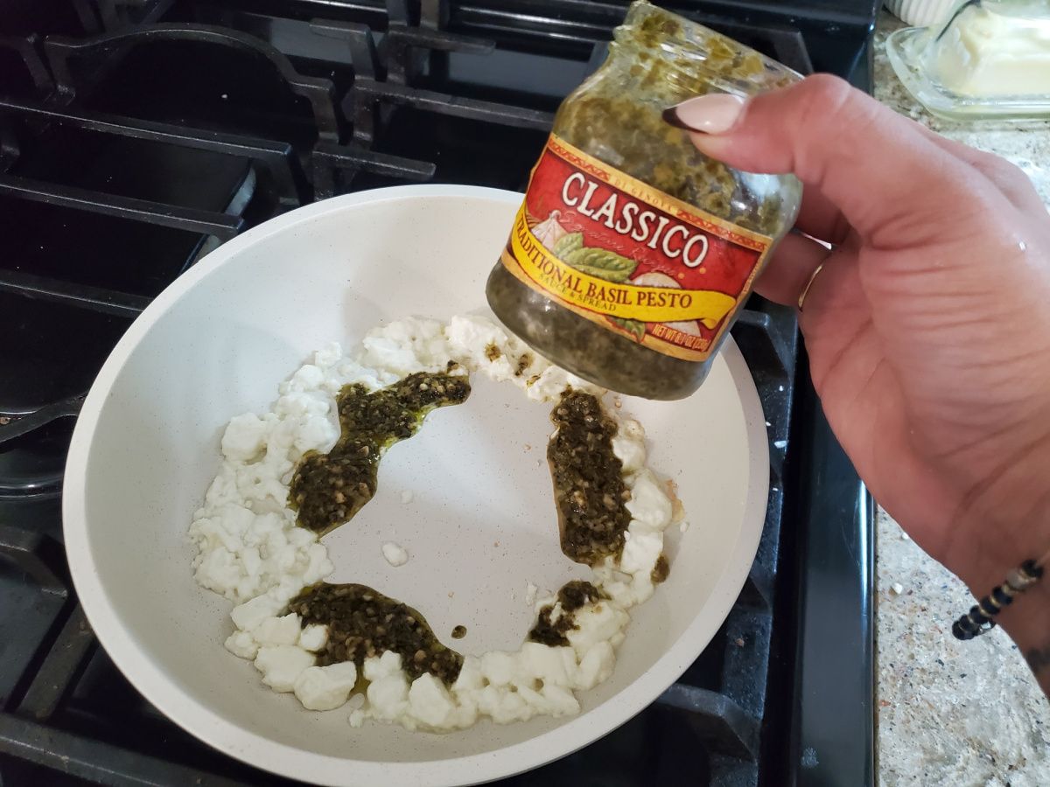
> From where this photo was taken, how far away is the jar label at x=630, y=254?
A. 0.122 meters
B. 0.550 meters
C. 0.259 meters
C
